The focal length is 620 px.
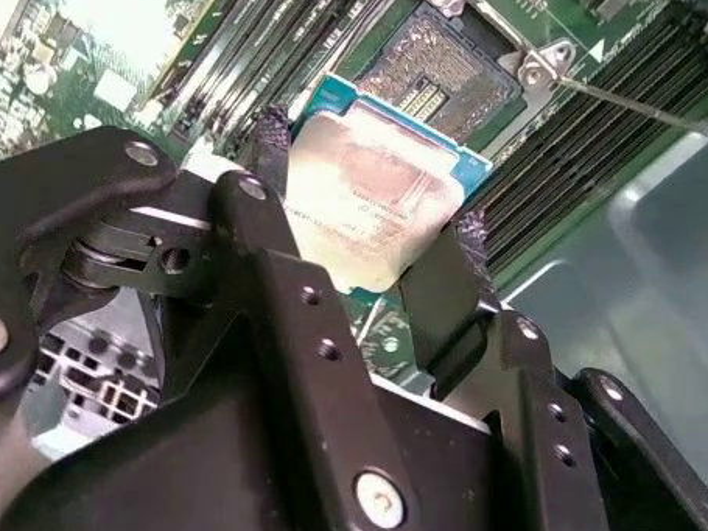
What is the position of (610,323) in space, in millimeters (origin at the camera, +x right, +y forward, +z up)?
(94, 234, -21)

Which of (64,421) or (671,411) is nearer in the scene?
(671,411)

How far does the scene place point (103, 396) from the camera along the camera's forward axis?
302 mm

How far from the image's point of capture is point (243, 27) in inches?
8.39

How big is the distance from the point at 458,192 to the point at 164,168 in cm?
7.1

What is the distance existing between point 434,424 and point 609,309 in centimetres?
17.1

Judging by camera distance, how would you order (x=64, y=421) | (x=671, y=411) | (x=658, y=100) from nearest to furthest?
(x=671, y=411) < (x=64, y=421) < (x=658, y=100)

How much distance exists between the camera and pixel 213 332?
0.093 metres

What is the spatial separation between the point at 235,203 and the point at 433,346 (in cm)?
5.8

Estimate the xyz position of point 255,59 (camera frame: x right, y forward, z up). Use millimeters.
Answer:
(-36, 222, 75)

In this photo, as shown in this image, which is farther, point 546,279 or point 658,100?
point 546,279

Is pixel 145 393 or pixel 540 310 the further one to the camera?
pixel 145 393

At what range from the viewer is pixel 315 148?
13.6 centimetres

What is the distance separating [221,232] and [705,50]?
0.202 m

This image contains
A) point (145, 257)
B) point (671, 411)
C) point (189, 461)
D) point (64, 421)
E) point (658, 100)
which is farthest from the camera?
point (658, 100)

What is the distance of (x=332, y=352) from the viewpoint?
8.0 centimetres

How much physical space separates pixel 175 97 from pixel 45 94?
0.172ft

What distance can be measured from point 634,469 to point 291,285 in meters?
0.064

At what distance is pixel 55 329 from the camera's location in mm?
307

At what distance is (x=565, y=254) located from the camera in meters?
0.271

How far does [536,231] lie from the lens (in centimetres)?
27.1

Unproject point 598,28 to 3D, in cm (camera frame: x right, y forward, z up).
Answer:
(8.7, 22.4, 8.5)

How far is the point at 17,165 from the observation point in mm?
83
